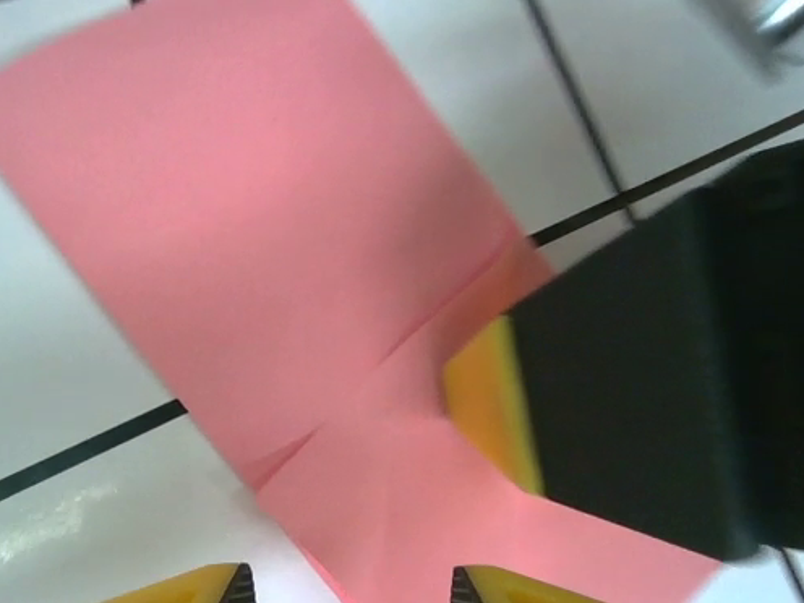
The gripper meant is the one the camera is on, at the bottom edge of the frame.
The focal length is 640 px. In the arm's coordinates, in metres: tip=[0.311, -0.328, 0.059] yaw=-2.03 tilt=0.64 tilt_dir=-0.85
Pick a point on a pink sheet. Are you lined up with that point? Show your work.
Pink sheet: pixel (240, 171)
Going straight down, the gripper lands at: (286, 539)
Offset right in the image ≈ -0.012 m
Offset up in the image ≈ 0.085 m
Image right, in the arm's axes = (cos(yaw), sin(yaw)) = (cos(-2.03), sin(-2.03)) = (-0.443, -0.896)
Image up, in the arm's axes = (-sin(yaw), cos(yaw)) = (0.896, -0.443)
Move = offset right * image right + offset up * image up = -0.012 * (-0.443, -0.896) + 0.085 * (0.896, -0.443) = (0.081, -0.027) m
Goal = tip + move = (0.311, -0.328) + (0.081, -0.027) = (0.392, -0.355) m
Length of the move = sqrt(0.081^2 + (-0.027)^2) = 0.085 m
Lined up (within 0.02 m)? 0.085 >= 0.02, so no
